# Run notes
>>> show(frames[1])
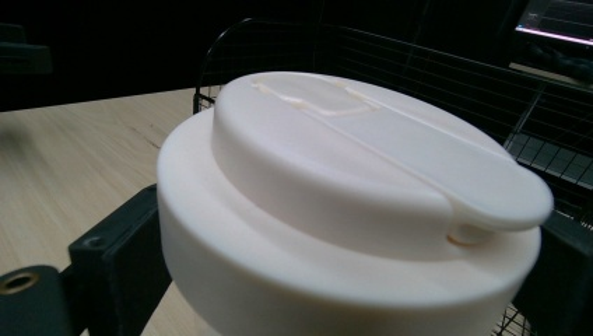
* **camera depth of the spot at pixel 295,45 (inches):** 62.9
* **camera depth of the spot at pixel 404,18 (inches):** 56.2
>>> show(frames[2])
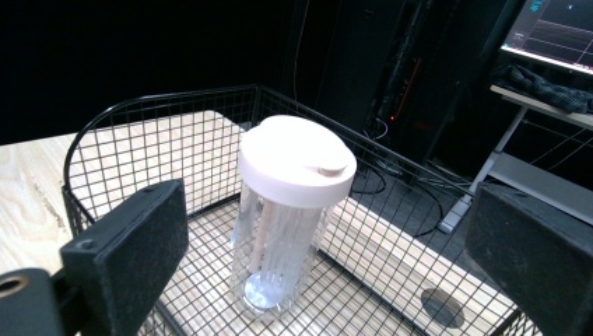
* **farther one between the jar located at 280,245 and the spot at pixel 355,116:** spot at pixel 355,116
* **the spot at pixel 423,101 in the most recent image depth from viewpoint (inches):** 60.4
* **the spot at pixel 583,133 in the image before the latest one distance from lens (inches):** 61.2
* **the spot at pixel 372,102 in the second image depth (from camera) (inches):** 61.7
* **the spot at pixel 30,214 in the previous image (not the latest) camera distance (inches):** 10.0
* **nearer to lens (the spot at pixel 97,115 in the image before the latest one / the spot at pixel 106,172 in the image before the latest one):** spot at pixel 106,172 in the image before the latest one
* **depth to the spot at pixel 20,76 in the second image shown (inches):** 35.0
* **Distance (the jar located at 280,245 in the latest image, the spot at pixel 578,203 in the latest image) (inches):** 71.7
